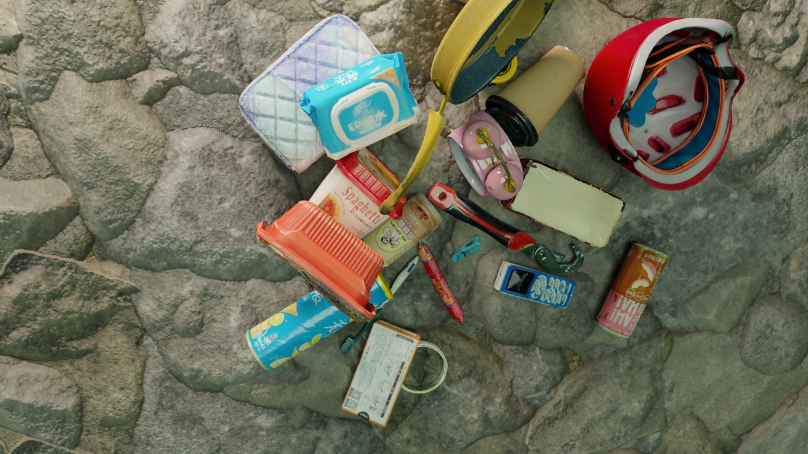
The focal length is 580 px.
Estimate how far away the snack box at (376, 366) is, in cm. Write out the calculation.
Edge pixels: (398, 327), (363, 417)
Real span across the line of sight ~ 14.9 cm
Apparent span = sqrt((398 - 363)**2 + (417 - 327)**2) = 97 px
Depth = focal length * real span / apparent span = 580 * 14.9 / 97 = 89.1 cm
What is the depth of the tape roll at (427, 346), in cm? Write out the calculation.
Edge pixels: (434, 343), (414, 393)
Real span across the line of sight ~ 8.5 cm
Apparent span = sqrt((434 - 414)**2 + (393 - 343)**2) = 54 px
Depth = focal length * real span / apparent span = 580 * 8.5 / 54 = 91.3 cm
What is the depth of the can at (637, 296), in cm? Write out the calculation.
Edge pixels: (651, 248), (609, 333)
Real span across the line of sight ~ 15.0 cm
Apparent span = sqrt((651 - 609)**2 + (333 - 248)**2) = 95 px
Depth = focal length * real span / apparent span = 580 * 15.0 / 95 = 91.6 cm
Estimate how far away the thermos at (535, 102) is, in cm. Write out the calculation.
Edge pixels: (501, 128), (582, 61)
Real span across the line of sight ~ 14.7 cm
Apparent span = sqrt((582 - 501)**2 + (128 - 61)**2) = 105 px
Depth = focal length * real span / apparent span = 580 * 14.7 / 105 = 81.2 cm
